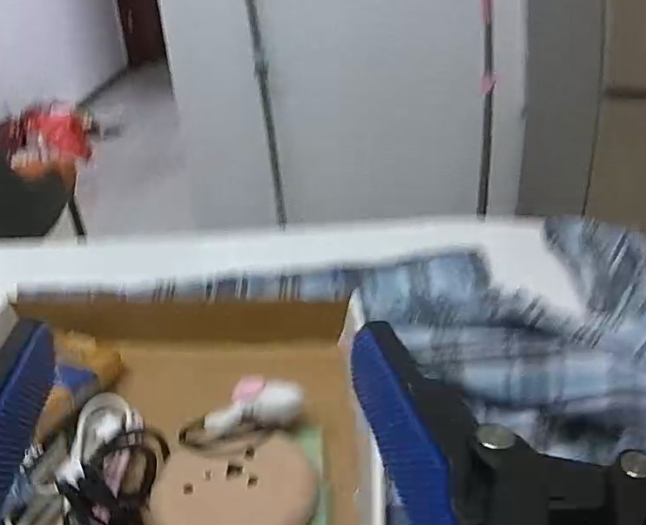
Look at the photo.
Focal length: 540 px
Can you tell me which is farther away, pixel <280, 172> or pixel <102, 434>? Of pixel <280, 172> and pixel <102, 434>, the more remote from the camera is pixel <280, 172>.
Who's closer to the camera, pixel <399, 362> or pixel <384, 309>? Between pixel <384, 309> and pixel <399, 362>, the nearer to the camera turns out to be pixel <399, 362>.
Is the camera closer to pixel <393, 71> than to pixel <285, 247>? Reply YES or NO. NO
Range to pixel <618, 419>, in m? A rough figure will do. Measured from the camera, pixel <618, 419> is 0.24 meters away.
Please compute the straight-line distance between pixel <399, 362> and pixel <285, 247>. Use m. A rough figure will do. The 3D distance between pixel <399, 362> and pixel <285, 247> comes to 0.36 meters.
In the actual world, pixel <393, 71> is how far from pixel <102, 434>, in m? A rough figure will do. Taking depth into account, pixel <393, 71> and pixel <102, 434> are 1.22 meters apart.
